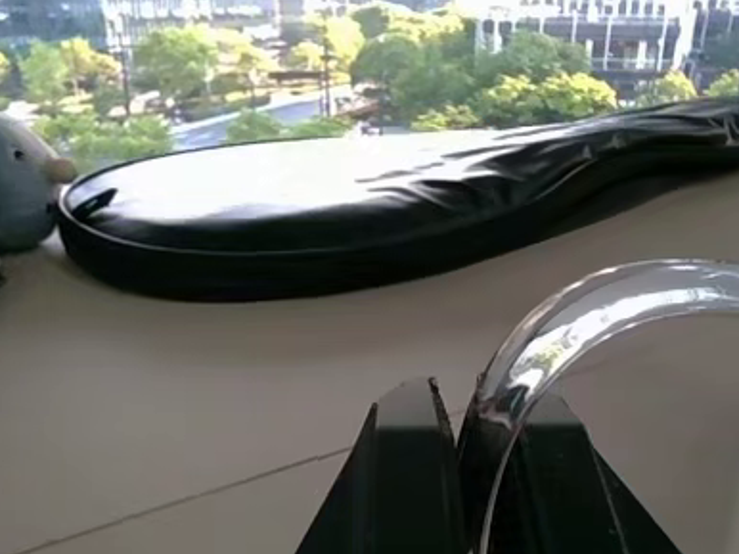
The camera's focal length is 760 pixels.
Taking depth into account, what's the distance between the point at (594, 549) and the point at (600, 188)?
Answer:
Approx. 13.8 in.
camera to the point at (374, 432) longer than camera to the point at (23, 161)?
Answer:
No.
Distance between the point at (23, 161) and the point at (46, 213) please
Answer:
Approx. 1.0 in.
Is the gap between the camera and the point at (600, 188) smaller than 30 in?
Answer:
Yes.
Depth to the point at (609, 192), please.
Answer:
Approx. 16.0 in.
Range to the point at (46, 213)?
Answer:
Approx. 14.1 in.
At what distance from the camera does the point at (604, 547) appear?
Answer:
Approx. 2.5 in.
If I'm looking through this camera, how far away is the point at (594, 549)?
Answer:
Approx. 2.5 in.
